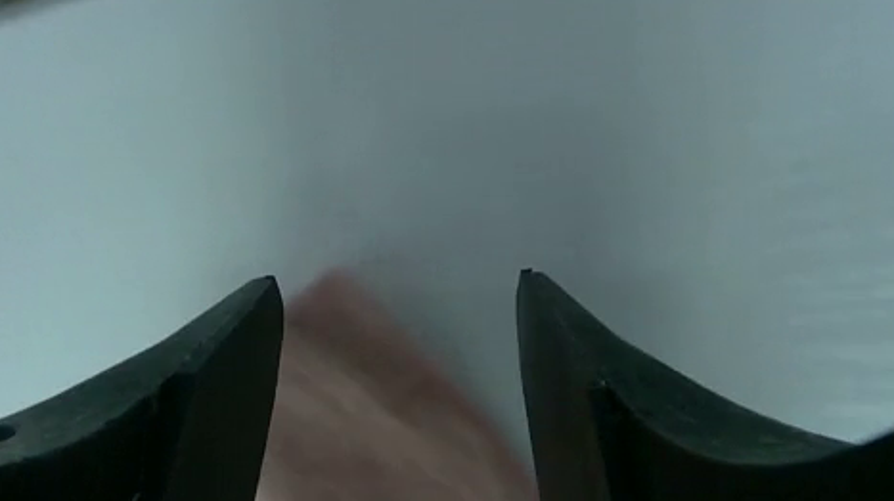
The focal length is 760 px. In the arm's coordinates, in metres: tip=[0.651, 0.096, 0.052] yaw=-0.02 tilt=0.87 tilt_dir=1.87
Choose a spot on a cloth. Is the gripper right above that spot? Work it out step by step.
Cloth: at (366, 496)
Where the gripper would land: (425, 278)
Error right in the picture ≈ -0.015 m
Error up in the picture ≈ -0.051 m
Picture right, in the arm's axes = (cos(yaw), sin(yaw)) = (cos(-0.02), sin(-0.02)) = (1.000, -0.020)
Picture up, in the arm's axes = (-sin(yaw), cos(yaw)) = (0.020, 1.000)
Move = error right × picture right + error up × picture up = -0.015 × (1.000, -0.020) + (-0.051) × (0.020, 1.000) = (-0.016, -0.051) m
New position = tip + move = (0.651, 0.096) + (-0.016, -0.051) = (0.635, 0.045) m
Length of the move = √((-0.016)² + (-0.051)²) = 0.053 m
Lined up (within 0.02 m)? 0.053 ≥ 0.02, so no
